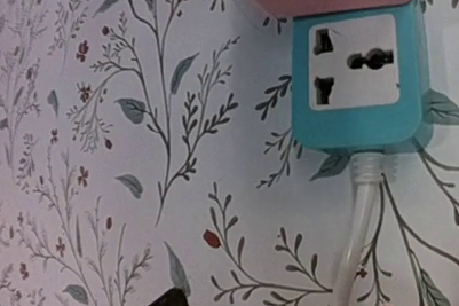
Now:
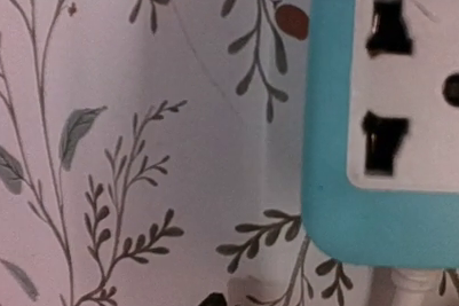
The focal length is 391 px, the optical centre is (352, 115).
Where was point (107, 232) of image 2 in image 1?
[195, 121]
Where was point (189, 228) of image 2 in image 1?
[241, 101]
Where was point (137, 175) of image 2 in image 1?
[215, 81]
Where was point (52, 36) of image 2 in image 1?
[168, 28]
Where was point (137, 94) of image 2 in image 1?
[216, 41]
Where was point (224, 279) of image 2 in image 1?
[260, 127]
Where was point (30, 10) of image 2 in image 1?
[153, 21]
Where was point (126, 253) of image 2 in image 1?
[205, 130]
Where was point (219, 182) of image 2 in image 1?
[256, 70]
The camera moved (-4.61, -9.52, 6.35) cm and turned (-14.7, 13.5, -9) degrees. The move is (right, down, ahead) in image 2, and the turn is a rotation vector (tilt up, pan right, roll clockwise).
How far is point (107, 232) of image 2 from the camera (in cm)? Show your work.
In image 1: (195, 121)
Lens distortion: too large to triangulate
Depth by eye ≈ 10.0 cm
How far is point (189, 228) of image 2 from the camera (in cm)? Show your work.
In image 1: (241, 101)
Lens distortion: too large to triangulate
Depth by eye ≈ 9.8 cm
